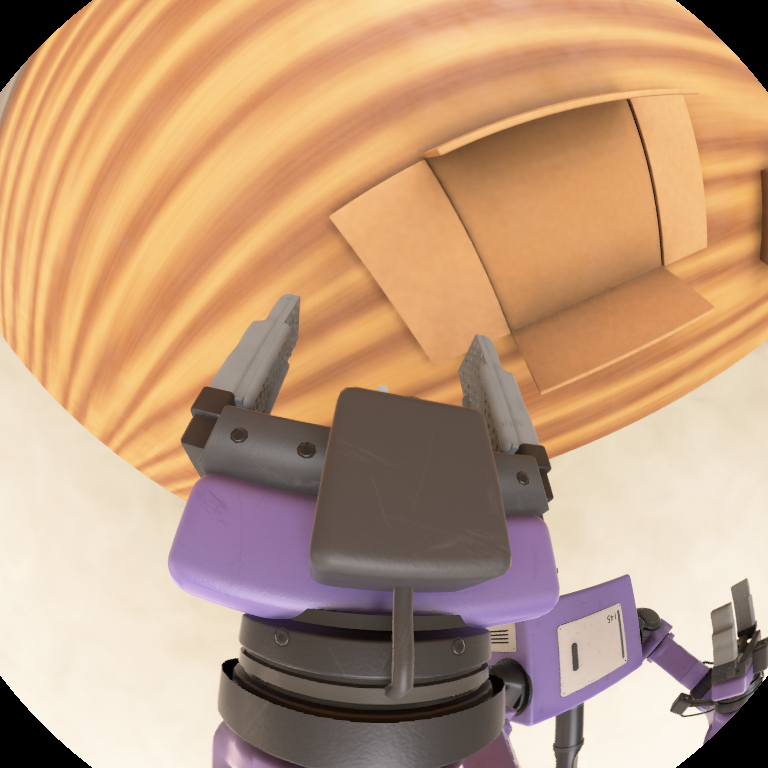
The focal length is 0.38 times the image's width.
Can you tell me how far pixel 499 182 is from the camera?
0.394ft

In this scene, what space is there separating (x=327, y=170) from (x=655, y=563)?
73.33 inches

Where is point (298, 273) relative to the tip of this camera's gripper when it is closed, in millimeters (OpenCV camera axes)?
(-54, -42, 11)

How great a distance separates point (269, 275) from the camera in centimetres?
16.8

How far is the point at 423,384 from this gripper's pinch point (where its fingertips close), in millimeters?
83

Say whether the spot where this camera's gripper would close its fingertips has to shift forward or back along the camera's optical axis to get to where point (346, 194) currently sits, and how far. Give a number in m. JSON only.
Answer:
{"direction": "back", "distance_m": 0.022}

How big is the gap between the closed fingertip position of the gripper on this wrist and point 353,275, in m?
0.045

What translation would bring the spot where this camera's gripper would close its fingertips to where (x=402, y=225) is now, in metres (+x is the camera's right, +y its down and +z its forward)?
(0.009, -0.058, -0.016)

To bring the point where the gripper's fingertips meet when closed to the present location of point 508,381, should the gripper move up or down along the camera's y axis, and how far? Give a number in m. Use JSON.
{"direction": "down", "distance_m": 0.026}

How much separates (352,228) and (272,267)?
2.31 inches

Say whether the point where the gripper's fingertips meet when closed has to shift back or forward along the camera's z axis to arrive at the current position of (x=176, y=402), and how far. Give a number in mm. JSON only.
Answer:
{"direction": "forward", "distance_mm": 104}

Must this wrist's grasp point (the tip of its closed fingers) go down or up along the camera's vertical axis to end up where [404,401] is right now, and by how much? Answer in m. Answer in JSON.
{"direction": "down", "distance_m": 0.030}

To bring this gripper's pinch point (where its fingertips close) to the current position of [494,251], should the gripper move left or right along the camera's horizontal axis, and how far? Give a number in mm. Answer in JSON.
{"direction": "right", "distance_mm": 63}

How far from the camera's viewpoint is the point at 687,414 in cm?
109.8

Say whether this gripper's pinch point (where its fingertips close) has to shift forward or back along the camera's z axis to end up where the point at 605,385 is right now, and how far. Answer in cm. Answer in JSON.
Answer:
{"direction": "forward", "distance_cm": 6.3}

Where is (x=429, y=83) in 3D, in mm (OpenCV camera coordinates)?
(23, -149, 88)

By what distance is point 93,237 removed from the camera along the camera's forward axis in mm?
129

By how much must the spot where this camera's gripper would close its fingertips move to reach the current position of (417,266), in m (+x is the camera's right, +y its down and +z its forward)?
(0.018, -0.040, 0.000)

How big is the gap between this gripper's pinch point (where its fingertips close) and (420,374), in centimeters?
7.3

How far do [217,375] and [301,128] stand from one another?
132 mm
